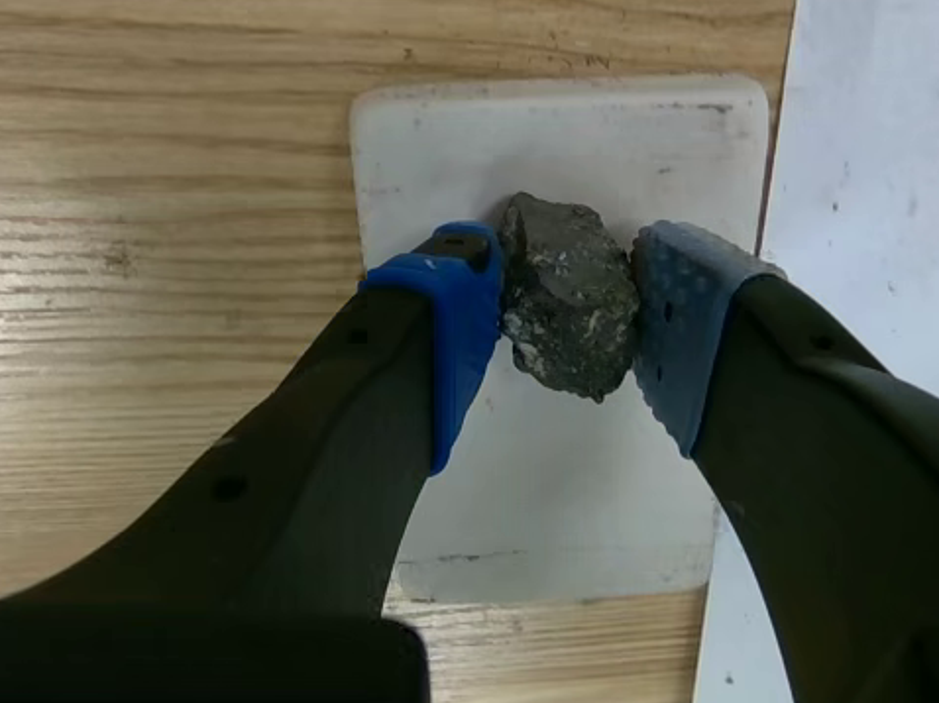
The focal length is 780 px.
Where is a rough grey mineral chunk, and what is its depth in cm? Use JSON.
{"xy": [566, 291], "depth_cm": 12.8}
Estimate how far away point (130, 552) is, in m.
0.069
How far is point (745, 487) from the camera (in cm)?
11.1
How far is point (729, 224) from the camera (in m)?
0.125
